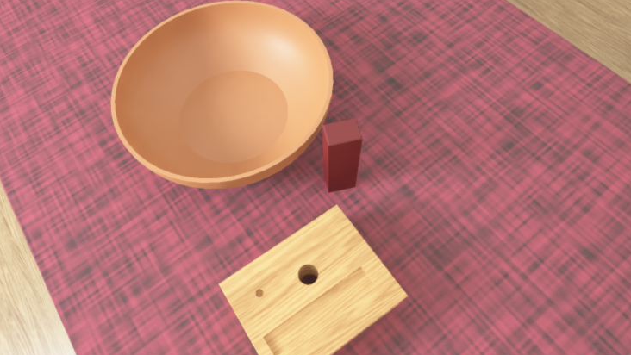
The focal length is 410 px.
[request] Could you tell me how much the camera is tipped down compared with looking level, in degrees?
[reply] 66 degrees
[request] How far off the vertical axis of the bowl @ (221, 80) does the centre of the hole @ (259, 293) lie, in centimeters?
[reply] 18.9cm
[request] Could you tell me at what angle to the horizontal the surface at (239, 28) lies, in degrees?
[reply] 57 degrees
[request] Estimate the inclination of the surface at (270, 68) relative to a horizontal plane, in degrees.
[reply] 29 degrees
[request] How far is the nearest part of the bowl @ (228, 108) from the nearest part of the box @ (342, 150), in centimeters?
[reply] 1.4cm
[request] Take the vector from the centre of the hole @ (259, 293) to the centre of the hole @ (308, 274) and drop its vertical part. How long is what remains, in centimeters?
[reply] 3.9cm
